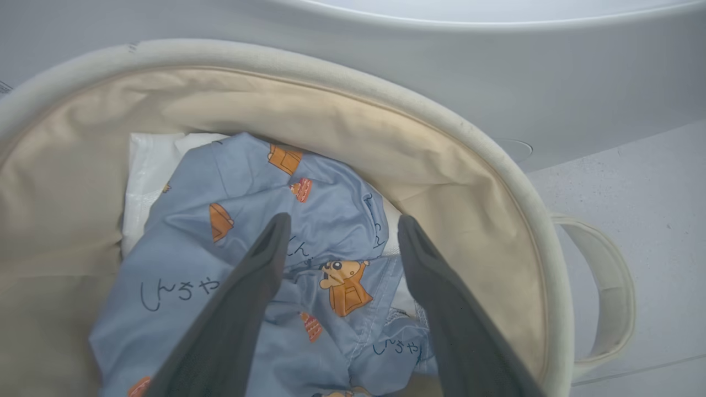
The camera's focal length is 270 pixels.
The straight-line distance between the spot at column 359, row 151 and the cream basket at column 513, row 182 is 10 cm.
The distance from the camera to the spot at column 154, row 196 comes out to 20 cm.
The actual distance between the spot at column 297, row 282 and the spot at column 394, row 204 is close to 12 cm.
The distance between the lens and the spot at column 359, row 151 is 20 cm.
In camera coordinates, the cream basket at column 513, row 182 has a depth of 17 cm.
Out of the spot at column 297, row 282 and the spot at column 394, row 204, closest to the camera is the spot at column 297, row 282.
